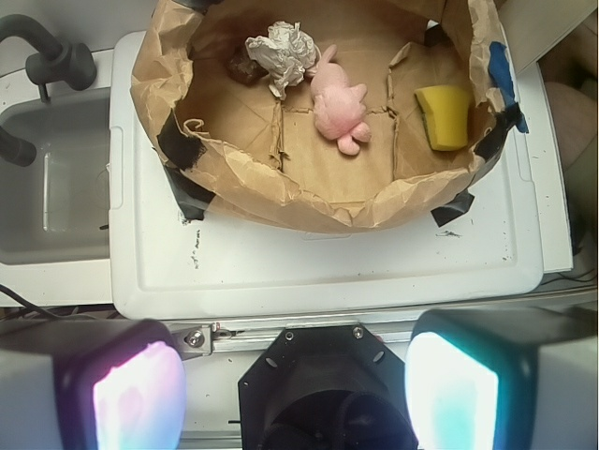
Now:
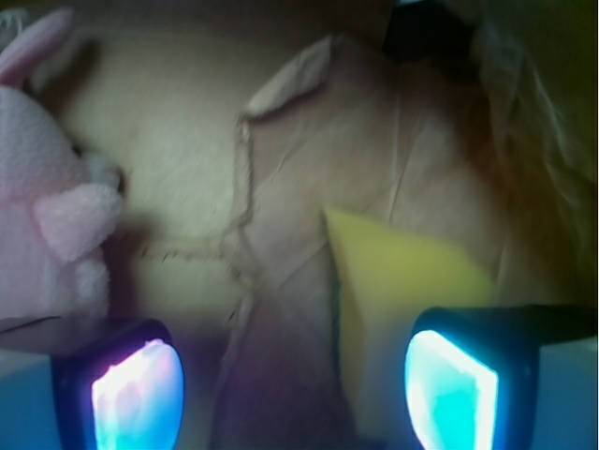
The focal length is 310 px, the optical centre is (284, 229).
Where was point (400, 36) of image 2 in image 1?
[428, 38]
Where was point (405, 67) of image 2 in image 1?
[432, 47]
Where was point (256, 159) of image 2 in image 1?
[392, 80]
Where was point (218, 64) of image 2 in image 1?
[373, 57]
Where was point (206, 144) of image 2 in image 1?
[374, 80]
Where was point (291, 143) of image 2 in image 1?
[401, 75]
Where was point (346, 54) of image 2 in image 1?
[413, 47]
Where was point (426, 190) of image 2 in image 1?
[447, 82]
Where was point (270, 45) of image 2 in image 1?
[387, 49]
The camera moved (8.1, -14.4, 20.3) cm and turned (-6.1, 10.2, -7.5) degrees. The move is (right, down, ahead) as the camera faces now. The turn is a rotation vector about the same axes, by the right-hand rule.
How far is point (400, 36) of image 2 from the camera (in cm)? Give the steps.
In image 1: (428, 38)
Lens distortion: too large to triangulate
Depth by eye: about 9.4 cm
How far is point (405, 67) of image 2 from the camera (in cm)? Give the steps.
In image 1: (432, 47)
Lens distortion: too large to triangulate
Depth by eye: about 9.9 cm
